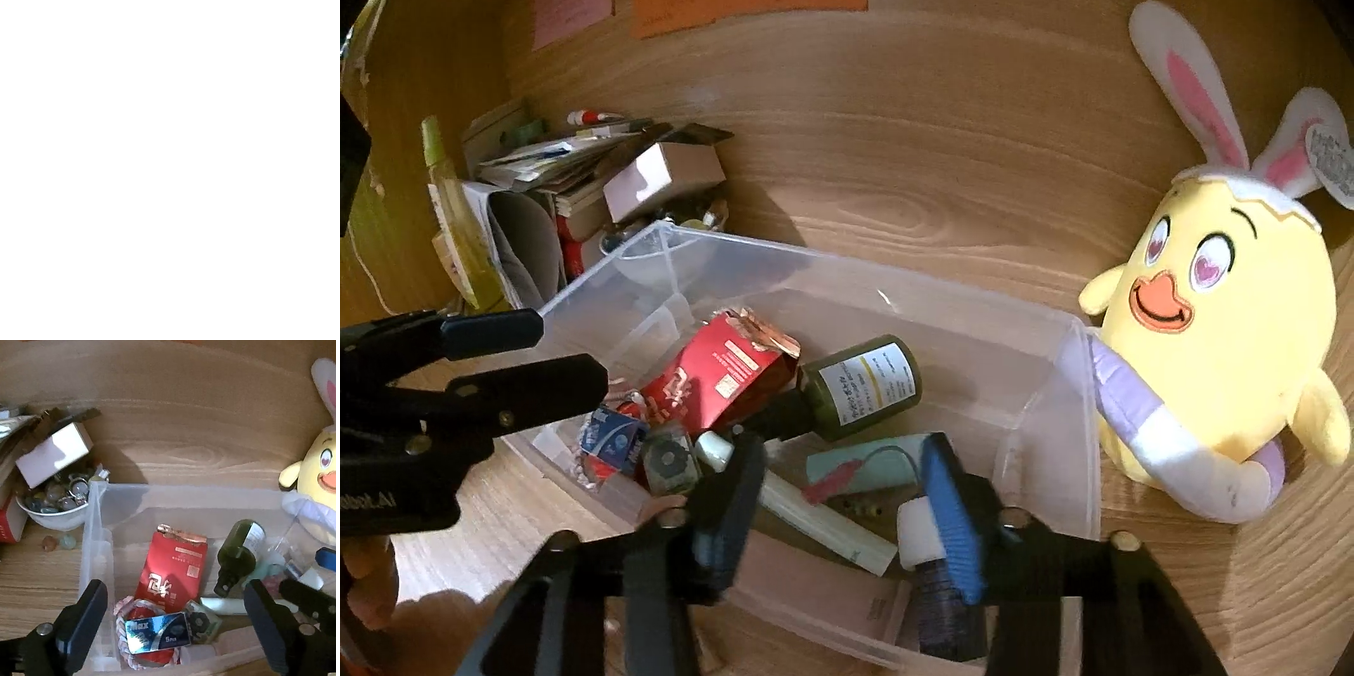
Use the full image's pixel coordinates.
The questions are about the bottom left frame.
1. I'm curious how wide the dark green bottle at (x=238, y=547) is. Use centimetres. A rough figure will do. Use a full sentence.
Side to side, the width of the dark green bottle at (x=238, y=547) is about 4 centimeters.
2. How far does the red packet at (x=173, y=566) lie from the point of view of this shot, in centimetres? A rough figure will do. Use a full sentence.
The red packet at (x=173, y=566) lies at roughly 21 centimeters from the camera.
